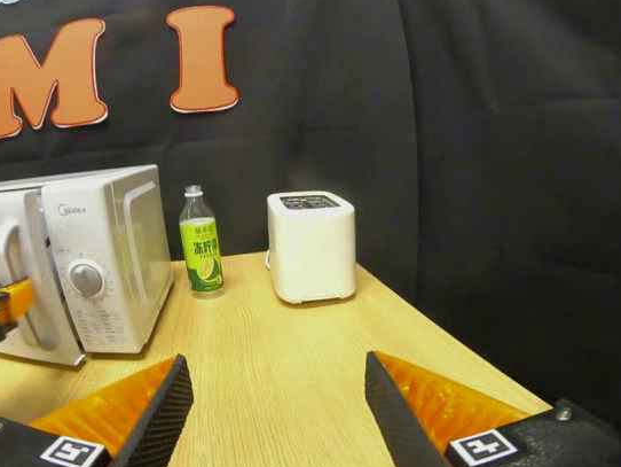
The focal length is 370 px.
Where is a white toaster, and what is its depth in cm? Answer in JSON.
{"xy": [313, 244], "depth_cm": 50.4}
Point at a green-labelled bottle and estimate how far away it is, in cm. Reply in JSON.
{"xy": [199, 244], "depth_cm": 57.4}
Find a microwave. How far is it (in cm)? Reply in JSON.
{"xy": [105, 256], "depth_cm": 36.3}
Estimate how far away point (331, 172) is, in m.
0.89
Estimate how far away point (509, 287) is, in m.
0.65
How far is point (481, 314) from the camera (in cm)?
71.8
